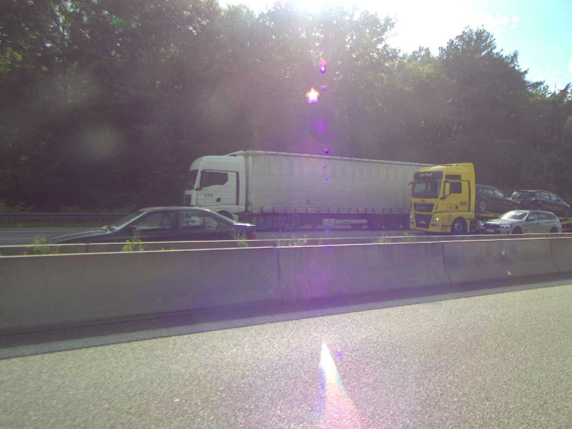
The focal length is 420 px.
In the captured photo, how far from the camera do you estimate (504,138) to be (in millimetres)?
61745

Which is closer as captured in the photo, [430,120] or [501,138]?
[430,120]

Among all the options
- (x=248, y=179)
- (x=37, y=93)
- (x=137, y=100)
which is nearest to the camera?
(x=248, y=179)

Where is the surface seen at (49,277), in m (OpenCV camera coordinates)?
(-2.77, 0.71, 5.32)

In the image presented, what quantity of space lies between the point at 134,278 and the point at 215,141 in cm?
3213

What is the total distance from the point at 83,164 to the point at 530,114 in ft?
197

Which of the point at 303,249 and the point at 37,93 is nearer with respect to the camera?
the point at 303,249

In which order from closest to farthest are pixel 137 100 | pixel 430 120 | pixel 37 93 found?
pixel 37 93 < pixel 137 100 < pixel 430 120

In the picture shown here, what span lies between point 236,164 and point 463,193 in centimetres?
1197

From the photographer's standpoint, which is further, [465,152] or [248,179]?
[465,152]

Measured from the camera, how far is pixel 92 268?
18.1 feet

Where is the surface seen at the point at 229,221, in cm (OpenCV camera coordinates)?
(-128, 14, 986)

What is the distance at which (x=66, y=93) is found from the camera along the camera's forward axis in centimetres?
3774

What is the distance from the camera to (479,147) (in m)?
55.5

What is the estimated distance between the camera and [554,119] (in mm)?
64245

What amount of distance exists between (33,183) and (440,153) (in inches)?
1597

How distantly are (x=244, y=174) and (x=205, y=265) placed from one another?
15.7 m

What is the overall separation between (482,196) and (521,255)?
47.5 feet

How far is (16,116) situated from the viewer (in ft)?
119

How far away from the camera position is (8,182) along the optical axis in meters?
30.3

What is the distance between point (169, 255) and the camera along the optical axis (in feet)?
19.4

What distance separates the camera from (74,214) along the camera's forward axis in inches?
953

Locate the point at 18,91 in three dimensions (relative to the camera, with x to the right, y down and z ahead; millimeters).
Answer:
(-18016, -8073, 30460)
